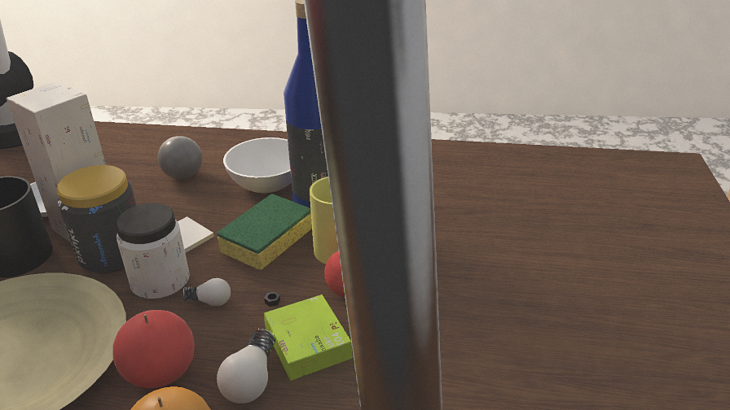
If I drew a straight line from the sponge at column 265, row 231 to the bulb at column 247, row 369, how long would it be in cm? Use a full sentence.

Between the sponge at column 265, row 231 and the bulb at column 247, row 369, the distance is 24.4 cm.

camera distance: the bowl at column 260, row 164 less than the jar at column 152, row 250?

No

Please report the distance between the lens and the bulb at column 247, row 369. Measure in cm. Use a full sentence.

The bulb at column 247, row 369 lies at roughly 61.0 cm from the camera.

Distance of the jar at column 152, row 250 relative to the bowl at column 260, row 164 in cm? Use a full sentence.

The direct distance between the bowl at column 260, row 164 and the jar at column 152, row 250 works out to 31.7 cm.

